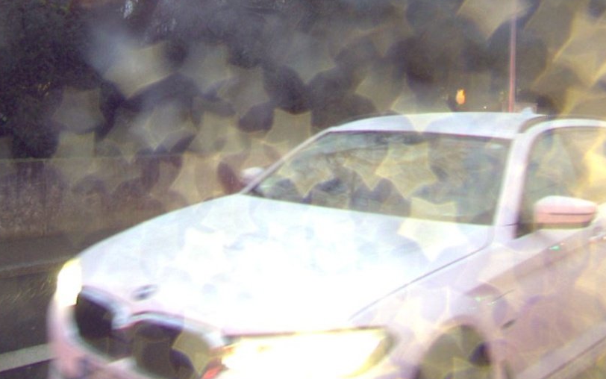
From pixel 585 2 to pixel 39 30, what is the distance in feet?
50.2

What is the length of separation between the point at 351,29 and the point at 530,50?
798cm

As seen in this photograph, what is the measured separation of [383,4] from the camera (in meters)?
14.7

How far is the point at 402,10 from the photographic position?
14616mm

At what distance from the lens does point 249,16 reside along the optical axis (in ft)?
75.5

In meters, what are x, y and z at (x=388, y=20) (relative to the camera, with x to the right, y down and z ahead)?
(1.60, -3.17, 14.72)

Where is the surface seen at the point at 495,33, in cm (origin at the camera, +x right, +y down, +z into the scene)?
(470, -380, 1956)

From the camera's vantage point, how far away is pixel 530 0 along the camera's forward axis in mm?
19909

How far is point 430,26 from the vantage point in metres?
15.3

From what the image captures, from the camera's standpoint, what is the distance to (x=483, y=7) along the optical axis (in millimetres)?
19232

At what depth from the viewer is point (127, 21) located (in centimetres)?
1358

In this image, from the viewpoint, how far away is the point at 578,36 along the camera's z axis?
20028 millimetres

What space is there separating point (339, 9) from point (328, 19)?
1.19m

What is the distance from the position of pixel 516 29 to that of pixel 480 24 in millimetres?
1181

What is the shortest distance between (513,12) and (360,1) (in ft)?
20.5

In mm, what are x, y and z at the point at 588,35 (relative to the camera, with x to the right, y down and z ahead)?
(7024, -3827, 20273)

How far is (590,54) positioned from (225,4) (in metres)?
10.5

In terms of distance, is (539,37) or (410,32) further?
(539,37)

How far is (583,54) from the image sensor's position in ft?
65.9
